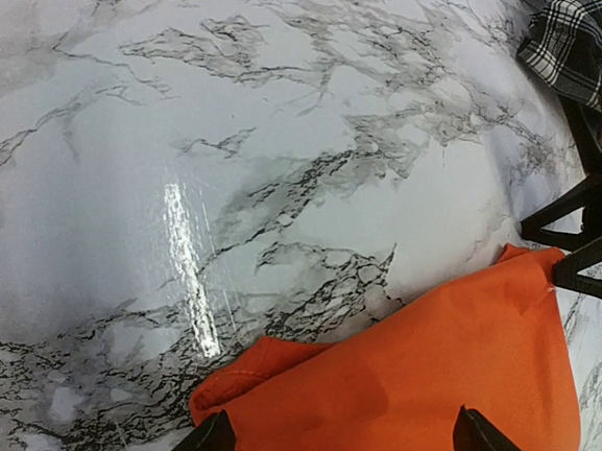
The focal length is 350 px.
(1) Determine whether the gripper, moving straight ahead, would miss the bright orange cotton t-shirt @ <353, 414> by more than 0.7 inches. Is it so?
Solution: yes
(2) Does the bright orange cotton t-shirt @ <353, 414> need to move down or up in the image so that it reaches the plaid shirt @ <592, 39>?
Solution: up
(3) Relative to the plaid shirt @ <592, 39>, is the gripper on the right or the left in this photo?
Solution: left
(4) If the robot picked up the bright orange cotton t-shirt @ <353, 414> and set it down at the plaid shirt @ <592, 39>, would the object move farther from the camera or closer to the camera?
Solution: farther
